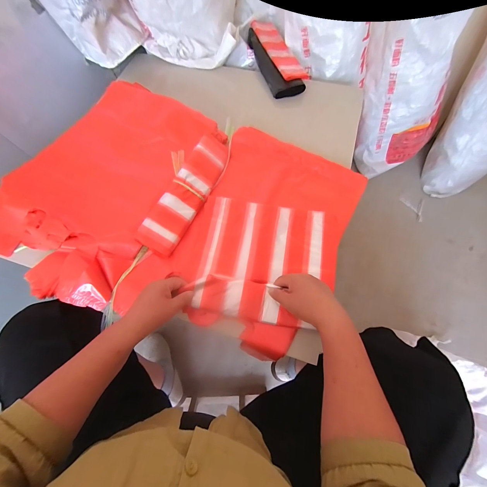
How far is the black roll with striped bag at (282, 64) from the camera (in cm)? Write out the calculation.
Edge pixels: (256, 20), (295, 96)
Real size ≈ 27.1 cm
Size in the image = √((295 − 256)² + (96 − 20)²) = 85 px
Focal length ≈ 230 px
Depth = focal length × real size ÷ size in the image = 230 × 27.1 ÷ 85 = 73.3 cm
